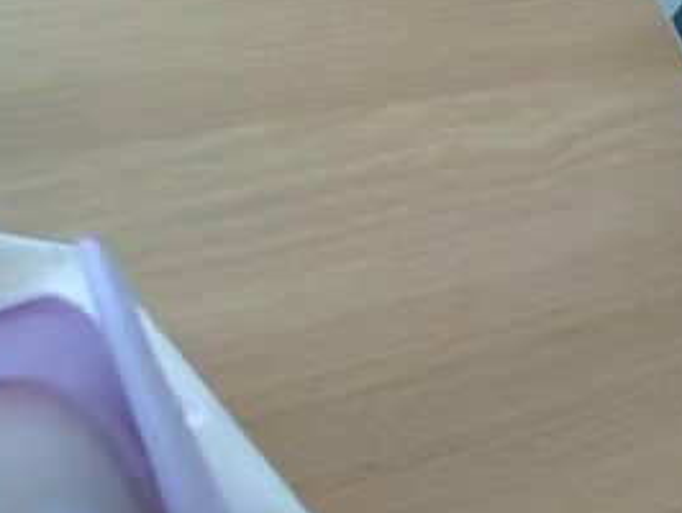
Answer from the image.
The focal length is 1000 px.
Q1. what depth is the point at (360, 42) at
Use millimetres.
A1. 327 mm.

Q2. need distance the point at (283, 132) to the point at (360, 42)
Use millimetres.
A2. 46 mm.

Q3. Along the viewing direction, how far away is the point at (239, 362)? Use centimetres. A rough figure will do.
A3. 27 cm.

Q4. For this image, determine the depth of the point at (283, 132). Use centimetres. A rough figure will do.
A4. 30 cm.

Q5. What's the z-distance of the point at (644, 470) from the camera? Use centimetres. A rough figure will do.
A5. 30 cm.

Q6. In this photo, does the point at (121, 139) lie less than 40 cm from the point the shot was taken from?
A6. Yes.

